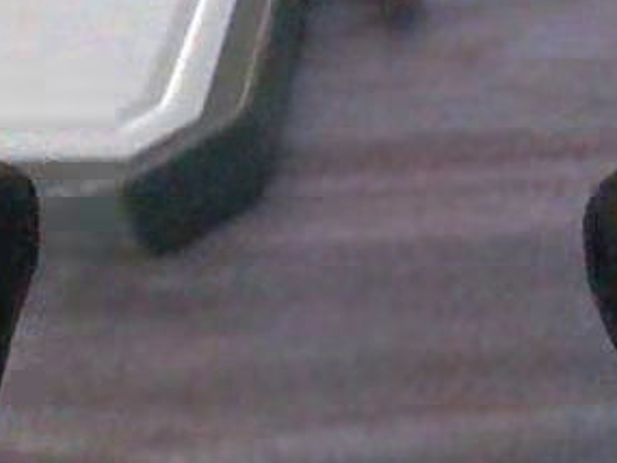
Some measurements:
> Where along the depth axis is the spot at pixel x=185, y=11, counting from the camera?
around 7.8 in
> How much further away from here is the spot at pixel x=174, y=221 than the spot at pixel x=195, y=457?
around 1.0 in
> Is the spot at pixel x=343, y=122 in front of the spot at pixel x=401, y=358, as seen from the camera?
no
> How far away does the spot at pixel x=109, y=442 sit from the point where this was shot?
around 5.9 in
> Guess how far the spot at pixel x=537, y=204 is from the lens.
around 6.8 in
